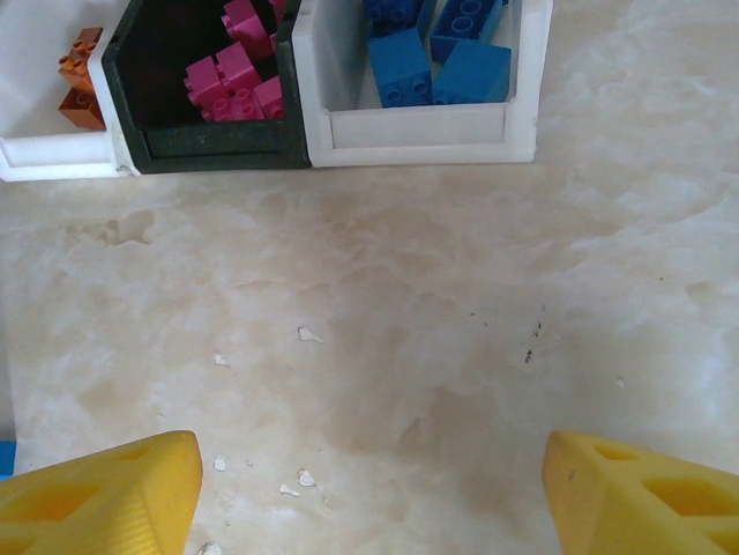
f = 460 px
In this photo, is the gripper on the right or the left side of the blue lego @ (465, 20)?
Left.
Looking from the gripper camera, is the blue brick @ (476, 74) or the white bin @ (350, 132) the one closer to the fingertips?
The white bin.
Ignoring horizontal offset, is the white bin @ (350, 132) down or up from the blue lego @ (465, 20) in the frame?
Down.
